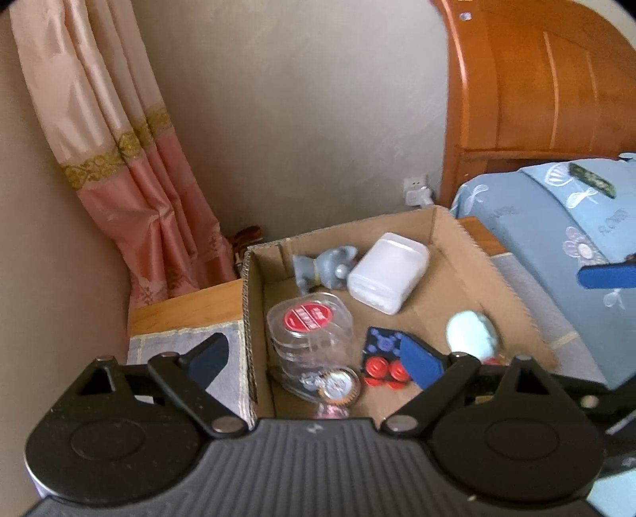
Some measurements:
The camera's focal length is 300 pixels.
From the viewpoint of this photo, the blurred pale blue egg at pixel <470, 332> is 26 cm away.
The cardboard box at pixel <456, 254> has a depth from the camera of 33 cm.
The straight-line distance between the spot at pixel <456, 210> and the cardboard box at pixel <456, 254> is 50 cm.
